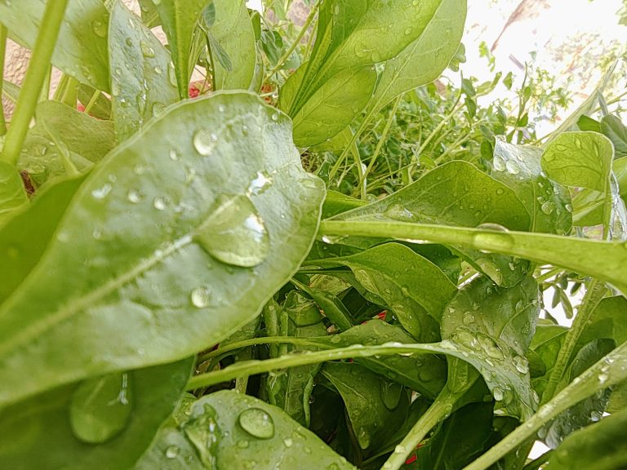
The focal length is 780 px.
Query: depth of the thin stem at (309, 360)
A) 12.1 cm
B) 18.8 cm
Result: A
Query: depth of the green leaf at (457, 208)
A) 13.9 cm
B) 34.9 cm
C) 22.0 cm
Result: A
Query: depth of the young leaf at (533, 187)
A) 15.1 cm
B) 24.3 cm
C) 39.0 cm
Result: A
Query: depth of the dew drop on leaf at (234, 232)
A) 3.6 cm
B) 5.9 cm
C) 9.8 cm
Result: C
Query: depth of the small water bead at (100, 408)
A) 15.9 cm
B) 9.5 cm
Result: B
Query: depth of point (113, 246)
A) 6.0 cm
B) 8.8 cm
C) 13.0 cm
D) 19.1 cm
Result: B
